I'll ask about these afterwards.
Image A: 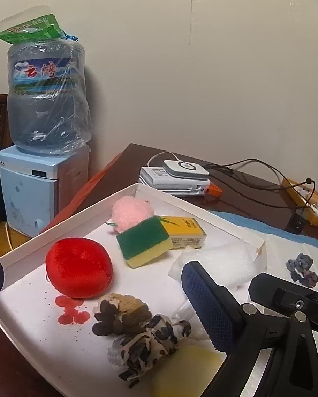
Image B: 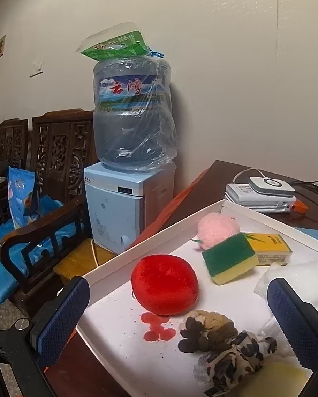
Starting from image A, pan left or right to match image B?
Left.
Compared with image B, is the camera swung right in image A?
Yes.
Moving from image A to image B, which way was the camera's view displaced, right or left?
Left.
